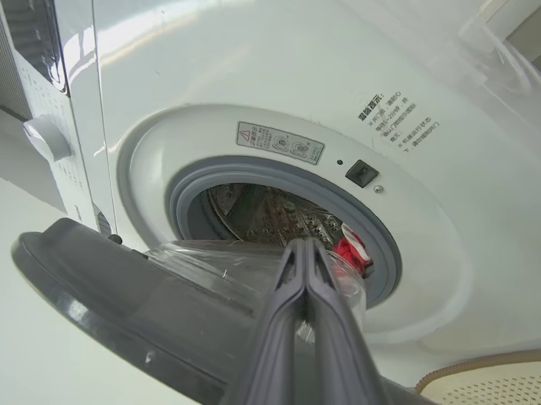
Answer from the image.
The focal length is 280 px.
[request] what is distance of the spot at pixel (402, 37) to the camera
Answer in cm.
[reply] about 13.7 centimeters
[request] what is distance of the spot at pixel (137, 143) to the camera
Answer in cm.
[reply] about 32.1 centimeters
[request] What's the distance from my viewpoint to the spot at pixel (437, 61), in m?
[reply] about 0.139 meters
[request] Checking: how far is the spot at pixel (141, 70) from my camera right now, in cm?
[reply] about 23.5 centimeters
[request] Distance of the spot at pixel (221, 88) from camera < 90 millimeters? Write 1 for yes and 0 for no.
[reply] 0
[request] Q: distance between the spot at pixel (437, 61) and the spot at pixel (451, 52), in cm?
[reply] about 0.9 centimeters
